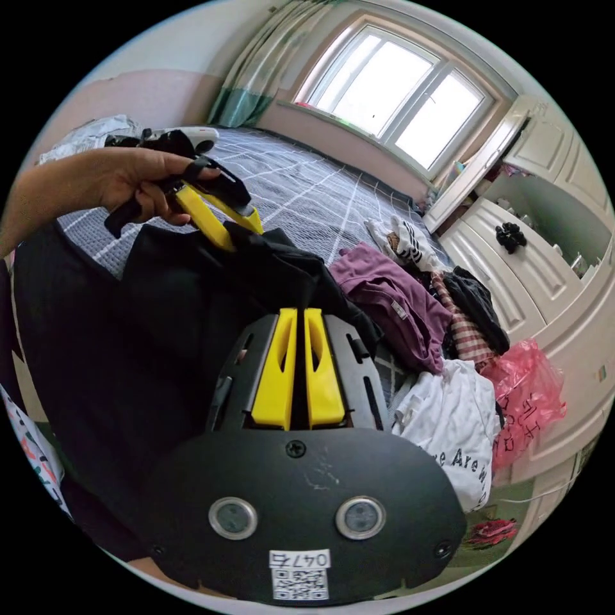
closer one? pixel (369, 194) / pixel (373, 234)
pixel (373, 234)
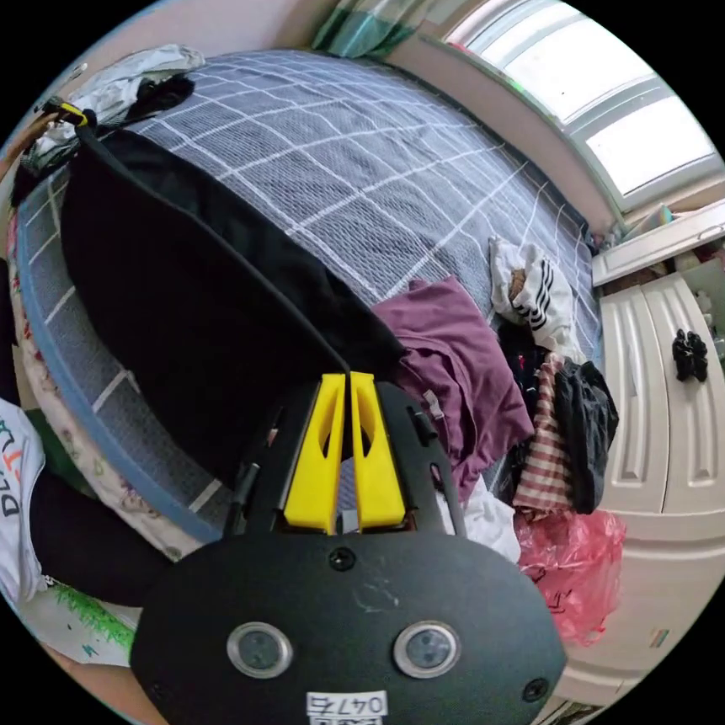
closer one? pixel (176, 509) / pixel (413, 217)
pixel (176, 509)
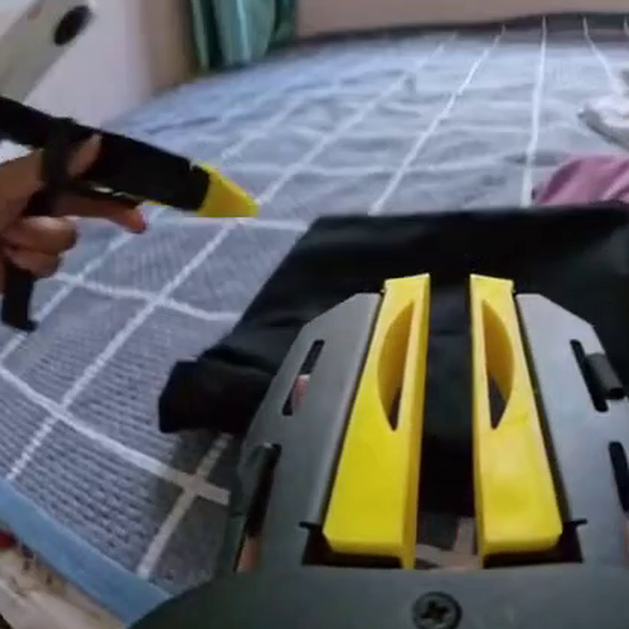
closer one? pixel (617, 146) / pixel (129, 52)
pixel (617, 146)
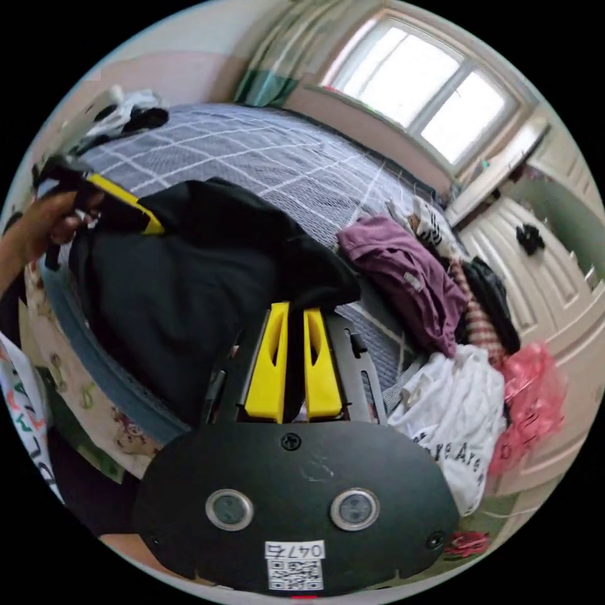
closer one? pixel (264, 178) / pixel (427, 359)
pixel (427, 359)
